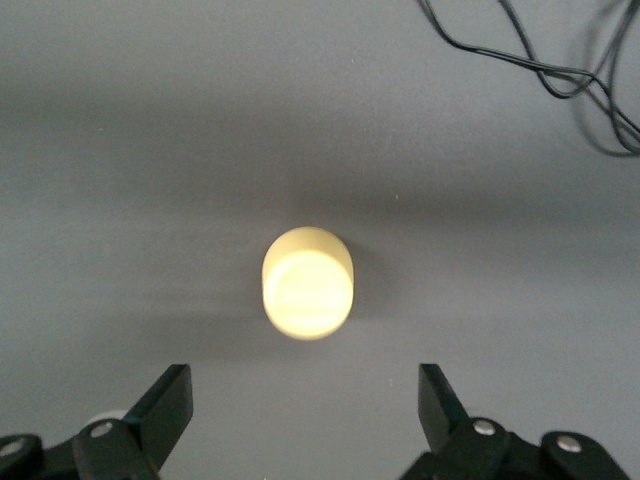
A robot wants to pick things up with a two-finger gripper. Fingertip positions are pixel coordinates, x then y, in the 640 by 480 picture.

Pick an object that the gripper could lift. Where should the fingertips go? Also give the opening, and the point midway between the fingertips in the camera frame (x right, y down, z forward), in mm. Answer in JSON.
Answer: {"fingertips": [[250, 286], [363, 275]], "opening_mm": 78, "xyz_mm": [-11, 28, 269]}

